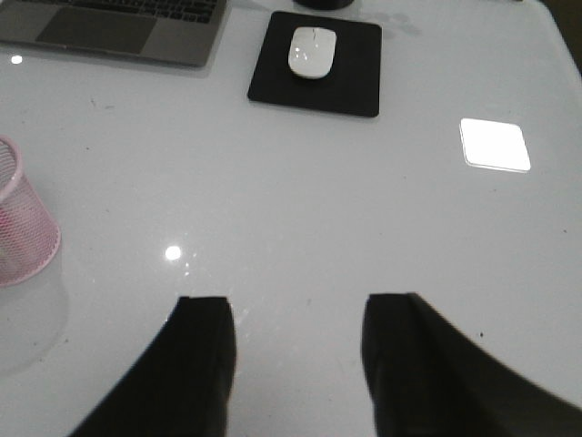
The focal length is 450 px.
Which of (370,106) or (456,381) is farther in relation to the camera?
(370,106)

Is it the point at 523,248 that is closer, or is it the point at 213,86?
the point at 523,248

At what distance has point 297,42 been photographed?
598 millimetres

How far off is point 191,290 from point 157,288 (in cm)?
2.9

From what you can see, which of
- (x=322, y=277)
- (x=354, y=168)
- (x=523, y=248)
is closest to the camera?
(x=322, y=277)

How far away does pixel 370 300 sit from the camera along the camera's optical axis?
4.41 inches

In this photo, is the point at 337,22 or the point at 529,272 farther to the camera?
the point at 337,22

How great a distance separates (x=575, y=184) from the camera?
50.5 cm

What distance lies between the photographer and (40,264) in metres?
0.395

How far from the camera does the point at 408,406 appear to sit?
8.1 centimetres

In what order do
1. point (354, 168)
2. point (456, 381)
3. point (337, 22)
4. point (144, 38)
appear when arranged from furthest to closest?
point (337, 22) → point (144, 38) → point (354, 168) → point (456, 381)

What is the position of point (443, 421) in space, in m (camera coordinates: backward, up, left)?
(-0.078, -0.037, -0.027)

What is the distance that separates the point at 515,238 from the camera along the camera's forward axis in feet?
1.488

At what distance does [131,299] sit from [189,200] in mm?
115

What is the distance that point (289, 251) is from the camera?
426 mm

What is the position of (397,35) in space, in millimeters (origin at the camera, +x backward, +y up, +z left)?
(-667, 254, -162)

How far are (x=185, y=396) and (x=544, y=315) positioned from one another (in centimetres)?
41.2

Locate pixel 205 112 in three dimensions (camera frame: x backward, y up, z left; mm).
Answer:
(-537, 114, 99)

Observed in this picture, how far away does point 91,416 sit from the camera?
0.074m

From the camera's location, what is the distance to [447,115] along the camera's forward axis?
564 millimetres

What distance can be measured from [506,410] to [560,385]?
0.368 metres

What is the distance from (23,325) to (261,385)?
0.200 metres

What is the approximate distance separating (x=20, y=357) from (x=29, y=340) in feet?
0.044
